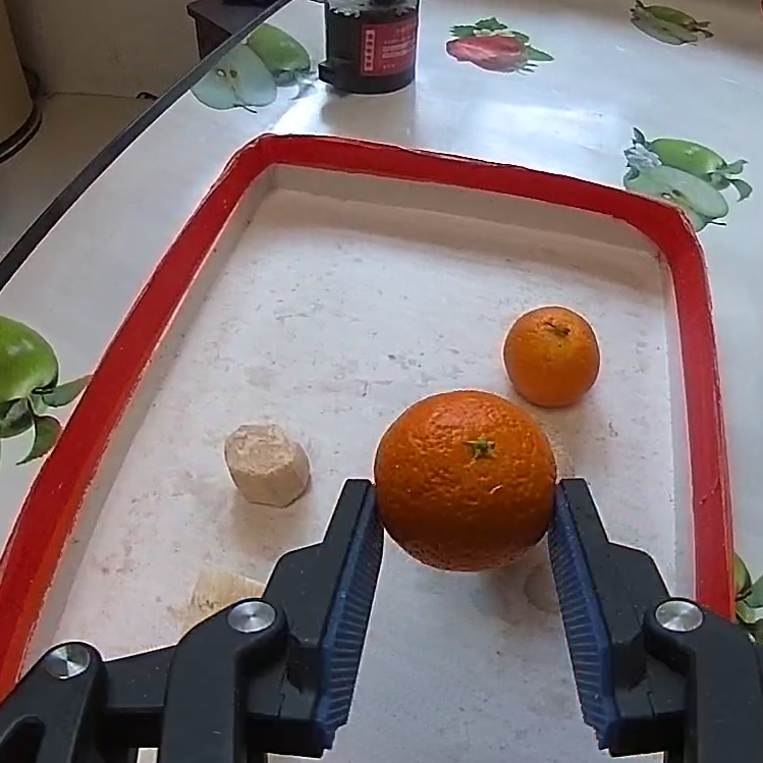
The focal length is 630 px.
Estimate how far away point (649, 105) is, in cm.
38.8
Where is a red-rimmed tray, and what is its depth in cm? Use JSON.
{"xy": [703, 318], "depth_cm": 23.2}
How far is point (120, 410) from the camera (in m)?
0.192
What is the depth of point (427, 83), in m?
0.378
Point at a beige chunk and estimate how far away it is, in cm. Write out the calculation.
Location: (268, 466)
Endpoints: (247, 424), (288, 506)
Span in pixels = √((288 − 247)² + (506 − 424)²) = 92 px
Real span ≈ 2.9 cm
Distance = focal length × real span / span in pixels = 630 × 2.9 / 92 = 19.9 cm
